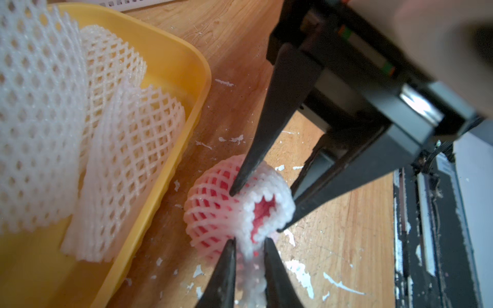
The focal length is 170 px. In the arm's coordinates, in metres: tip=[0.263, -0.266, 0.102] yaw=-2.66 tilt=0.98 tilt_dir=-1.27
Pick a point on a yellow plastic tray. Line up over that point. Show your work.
Yellow plastic tray: at (64, 284)
Spot straight below the gripper: (249, 246)
Gap right in the image ~ -0.122 m
Gap up in the image ~ -0.022 m
Image right, in the arm's axes = (cos(yaw), sin(yaw)) = (cos(-2.66), sin(-2.66)) = (-0.886, -0.463)
Image up, in the arm's axes = (-sin(yaw), cos(yaw)) = (0.463, -0.886)
Move = gap right * image right + gap up * image up = -0.122 * (-0.886, -0.463) + (-0.022) * (0.463, -0.886) = (0.098, 0.076) m
Target = tip + move = (0.263, -0.266) + (0.098, 0.076) = (0.361, -0.190) m
Length of the move = sqrt(0.098**2 + 0.076**2) = 0.124 m
Lined up before moving (within 0.02 m)? 0.124 >= 0.02, so no
